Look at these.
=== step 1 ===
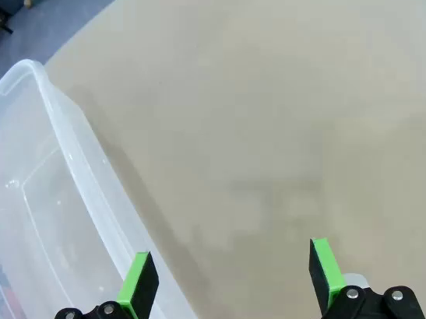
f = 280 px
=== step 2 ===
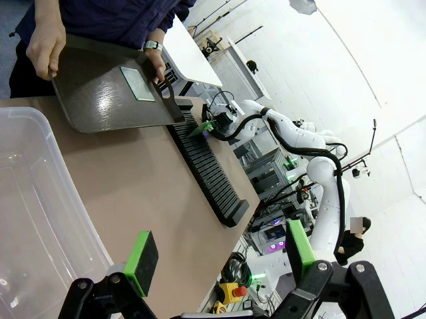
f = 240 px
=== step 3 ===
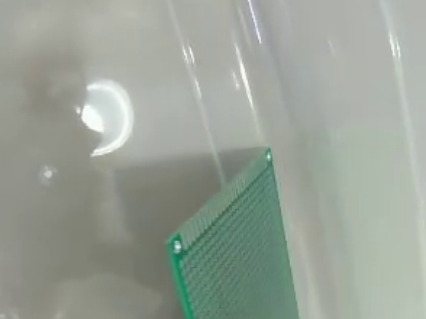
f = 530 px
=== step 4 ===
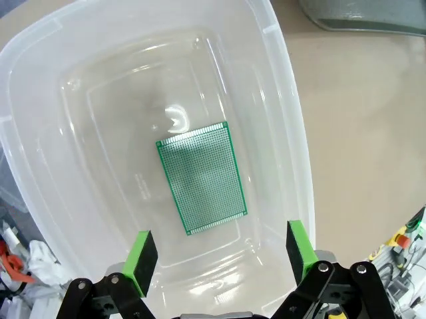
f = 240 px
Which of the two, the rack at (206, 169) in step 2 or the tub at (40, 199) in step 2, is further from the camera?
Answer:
The rack.
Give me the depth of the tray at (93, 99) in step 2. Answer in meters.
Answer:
0.472 m.
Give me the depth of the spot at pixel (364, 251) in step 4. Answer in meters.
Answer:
0.413 m.
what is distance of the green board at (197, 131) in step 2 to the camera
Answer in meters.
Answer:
0.881 m.
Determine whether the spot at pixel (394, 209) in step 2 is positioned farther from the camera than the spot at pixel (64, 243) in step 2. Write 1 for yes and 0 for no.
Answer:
1
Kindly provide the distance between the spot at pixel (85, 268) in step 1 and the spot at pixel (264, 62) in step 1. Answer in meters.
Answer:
0.299 m.
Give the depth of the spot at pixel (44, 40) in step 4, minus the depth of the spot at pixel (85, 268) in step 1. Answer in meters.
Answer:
-0.095 m.
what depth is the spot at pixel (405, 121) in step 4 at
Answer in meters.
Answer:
0.349 m.
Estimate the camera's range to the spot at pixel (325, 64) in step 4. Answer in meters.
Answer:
0.278 m.
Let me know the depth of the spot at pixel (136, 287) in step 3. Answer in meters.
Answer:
0.190 m.
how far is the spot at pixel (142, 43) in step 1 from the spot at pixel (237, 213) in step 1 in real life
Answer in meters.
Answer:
0.226 m.
